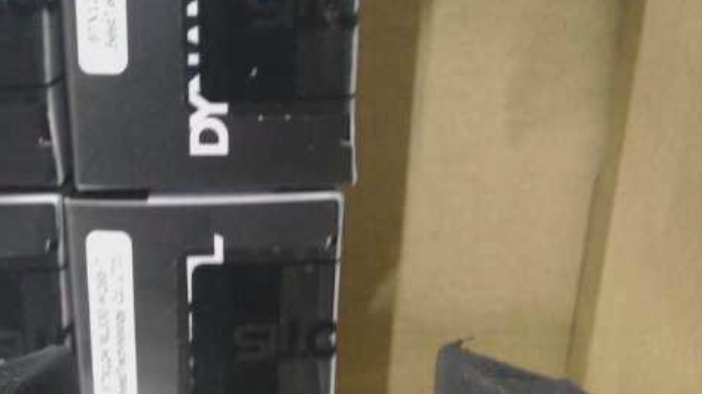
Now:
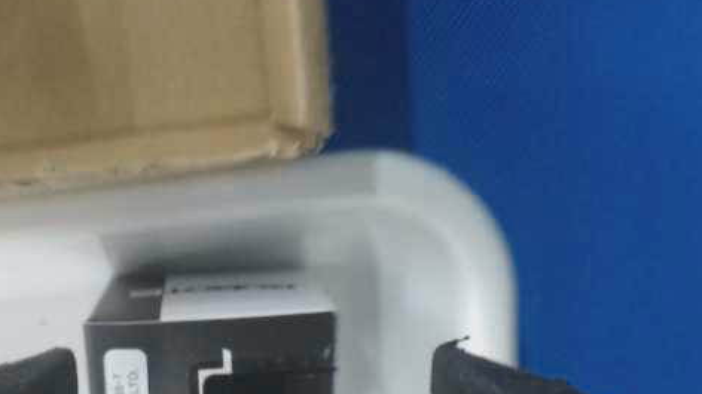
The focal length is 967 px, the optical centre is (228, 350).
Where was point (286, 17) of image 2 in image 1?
out of view
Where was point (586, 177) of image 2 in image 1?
out of view
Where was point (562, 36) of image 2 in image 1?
out of view
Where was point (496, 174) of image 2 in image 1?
out of view
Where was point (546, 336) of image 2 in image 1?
out of view
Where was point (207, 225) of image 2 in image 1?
out of view
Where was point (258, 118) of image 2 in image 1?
out of view
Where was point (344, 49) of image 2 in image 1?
out of view
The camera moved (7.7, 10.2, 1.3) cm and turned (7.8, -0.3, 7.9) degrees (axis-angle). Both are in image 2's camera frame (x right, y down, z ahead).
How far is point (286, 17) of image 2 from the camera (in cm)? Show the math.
In image 1: out of view, so can't triangulate
Depth: about 15.2 cm
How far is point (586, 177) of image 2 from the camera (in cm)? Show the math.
In image 1: out of view, so can't triangulate
Depth: about 22.7 cm
